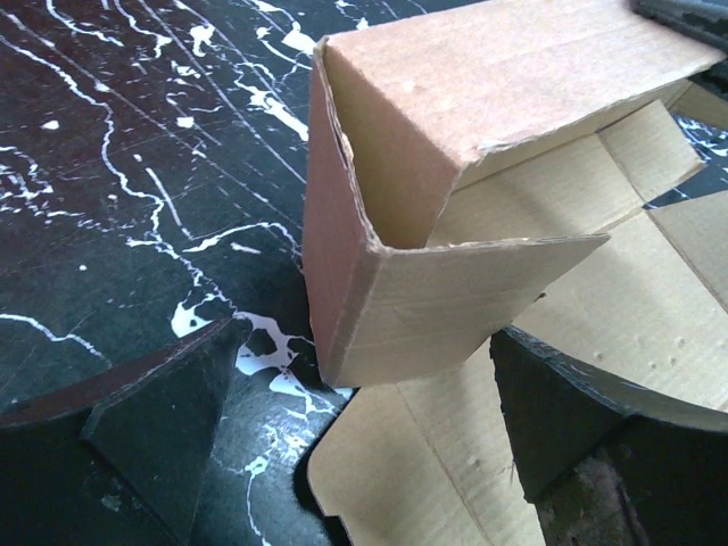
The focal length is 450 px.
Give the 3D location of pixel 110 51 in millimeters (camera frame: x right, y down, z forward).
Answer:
(-111, -98, 192)

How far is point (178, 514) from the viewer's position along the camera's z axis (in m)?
0.108

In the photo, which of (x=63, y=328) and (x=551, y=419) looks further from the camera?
(x=63, y=328)

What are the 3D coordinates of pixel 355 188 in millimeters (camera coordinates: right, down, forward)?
(-2, -17, 86)

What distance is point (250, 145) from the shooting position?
0.191m

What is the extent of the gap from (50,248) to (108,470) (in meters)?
0.104

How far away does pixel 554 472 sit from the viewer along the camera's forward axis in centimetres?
9.9

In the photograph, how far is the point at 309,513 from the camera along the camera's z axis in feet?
0.453

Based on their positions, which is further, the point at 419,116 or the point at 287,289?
the point at 287,289

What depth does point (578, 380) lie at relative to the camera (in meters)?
0.094

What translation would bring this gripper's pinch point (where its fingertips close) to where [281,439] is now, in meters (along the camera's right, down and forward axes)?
(-0.026, 0.034, -0.004)

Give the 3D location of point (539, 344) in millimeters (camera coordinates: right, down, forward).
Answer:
(48, 19, 123)

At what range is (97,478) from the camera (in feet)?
0.248

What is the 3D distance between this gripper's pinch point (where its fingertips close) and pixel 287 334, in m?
0.029

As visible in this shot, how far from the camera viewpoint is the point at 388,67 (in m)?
0.092

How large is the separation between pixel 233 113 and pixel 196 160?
1.24 inches

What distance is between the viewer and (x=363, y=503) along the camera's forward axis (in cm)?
14.2

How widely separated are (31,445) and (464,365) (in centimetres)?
14.0

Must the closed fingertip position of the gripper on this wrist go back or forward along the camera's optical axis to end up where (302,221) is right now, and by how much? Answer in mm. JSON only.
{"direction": "forward", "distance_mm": 33}

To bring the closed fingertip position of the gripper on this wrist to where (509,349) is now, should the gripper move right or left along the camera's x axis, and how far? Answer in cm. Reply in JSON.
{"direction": "right", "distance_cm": 4.5}

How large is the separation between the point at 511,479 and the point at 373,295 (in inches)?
4.26

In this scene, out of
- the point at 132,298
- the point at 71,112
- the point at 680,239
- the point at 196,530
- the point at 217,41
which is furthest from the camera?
the point at 680,239

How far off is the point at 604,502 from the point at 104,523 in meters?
0.090

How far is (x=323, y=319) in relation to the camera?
13.4 centimetres

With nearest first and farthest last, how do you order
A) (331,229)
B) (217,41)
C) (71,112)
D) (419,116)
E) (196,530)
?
1. (419,116)
2. (331,229)
3. (196,530)
4. (71,112)
5. (217,41)

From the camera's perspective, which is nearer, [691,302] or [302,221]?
[302,221]

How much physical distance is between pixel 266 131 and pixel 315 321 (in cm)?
9.6
